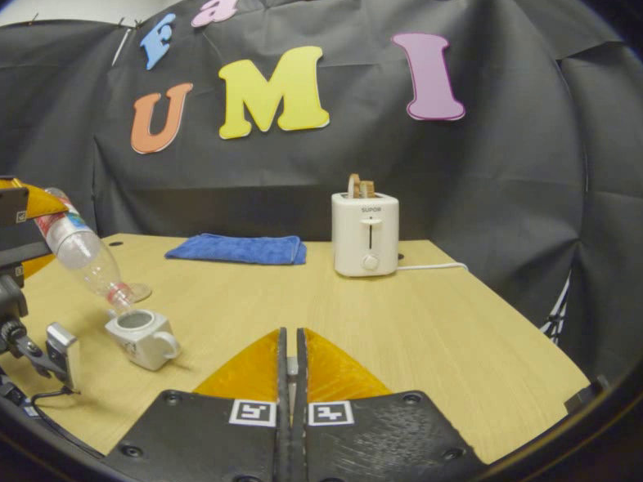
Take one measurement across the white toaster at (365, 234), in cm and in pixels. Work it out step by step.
Real size ≈ 12.6 cm
Edges: (331, 234), (397, 234)
Size in the image = 397 - 331 = 66 px
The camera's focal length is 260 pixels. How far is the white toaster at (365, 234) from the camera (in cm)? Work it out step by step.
Distance = focal length * real size / size in the image = 260 * 12.6 / 66 = 49.6 cm
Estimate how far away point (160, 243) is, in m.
0.769
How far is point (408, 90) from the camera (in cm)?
54.1
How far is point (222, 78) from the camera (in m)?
0.750
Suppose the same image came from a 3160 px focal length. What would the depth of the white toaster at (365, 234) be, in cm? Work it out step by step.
Distance = focal length * real size / size in the image = 3160 * 12.6 / 66 = 603.3 cm
